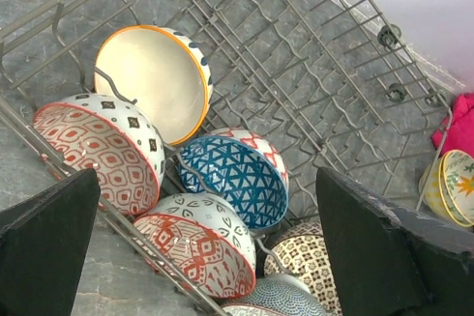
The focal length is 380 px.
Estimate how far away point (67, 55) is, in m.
0.377
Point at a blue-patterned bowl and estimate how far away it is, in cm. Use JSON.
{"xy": [234, 171], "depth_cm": 37.6}
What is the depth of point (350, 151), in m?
0.563
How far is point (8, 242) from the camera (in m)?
0.090
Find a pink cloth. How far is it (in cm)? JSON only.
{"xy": [466, 132], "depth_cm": 71.1}
